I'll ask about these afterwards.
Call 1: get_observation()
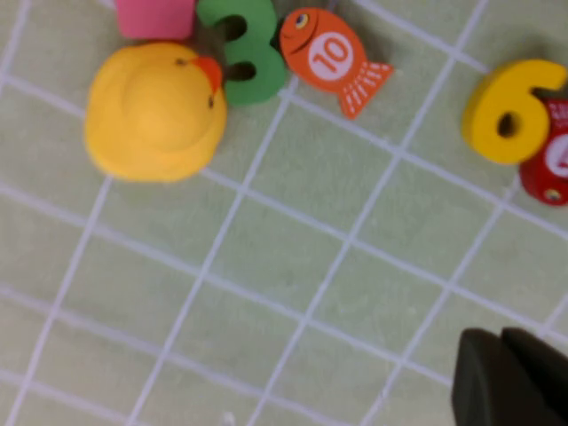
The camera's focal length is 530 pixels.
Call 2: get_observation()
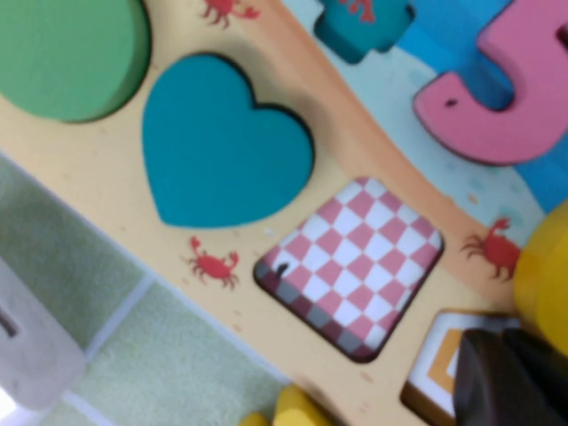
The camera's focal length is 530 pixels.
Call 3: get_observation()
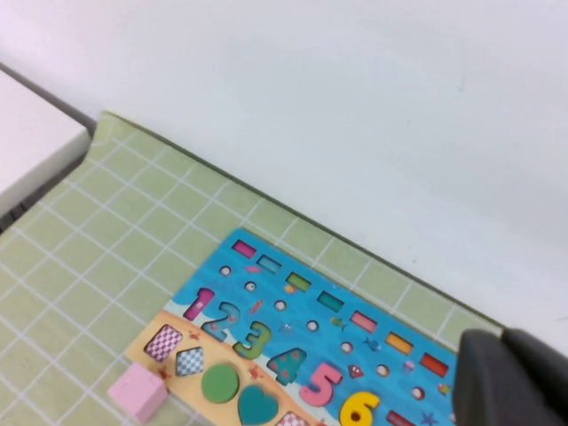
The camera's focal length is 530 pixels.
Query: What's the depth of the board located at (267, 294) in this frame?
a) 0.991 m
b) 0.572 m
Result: b) 0.572 m
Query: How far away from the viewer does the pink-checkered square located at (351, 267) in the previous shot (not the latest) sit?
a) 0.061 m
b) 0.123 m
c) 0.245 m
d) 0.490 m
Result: b) 0.123 m
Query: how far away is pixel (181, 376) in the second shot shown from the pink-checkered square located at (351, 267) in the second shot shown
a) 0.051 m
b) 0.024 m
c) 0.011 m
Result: a) 0.051 m
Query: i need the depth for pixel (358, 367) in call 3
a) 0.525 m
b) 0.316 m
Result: a) 0.525 m
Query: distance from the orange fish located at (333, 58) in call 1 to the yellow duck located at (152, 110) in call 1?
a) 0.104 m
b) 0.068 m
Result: b) 0.068 m
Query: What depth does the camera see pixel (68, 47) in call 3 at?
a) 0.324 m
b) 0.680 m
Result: b) 0.680 m
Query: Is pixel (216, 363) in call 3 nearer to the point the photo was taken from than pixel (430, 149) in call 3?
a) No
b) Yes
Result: a) No
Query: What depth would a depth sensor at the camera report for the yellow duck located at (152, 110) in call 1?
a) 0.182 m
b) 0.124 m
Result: a) 0.182 m
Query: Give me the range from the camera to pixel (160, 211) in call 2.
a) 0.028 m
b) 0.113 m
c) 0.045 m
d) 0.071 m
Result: b) 0.113 m
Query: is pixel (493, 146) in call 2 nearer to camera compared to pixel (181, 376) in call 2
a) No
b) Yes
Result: b) Yes
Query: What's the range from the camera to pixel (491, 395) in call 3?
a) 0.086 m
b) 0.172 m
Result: a) 0.086 m
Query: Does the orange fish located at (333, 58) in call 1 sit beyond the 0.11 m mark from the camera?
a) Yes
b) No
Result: a) Yes
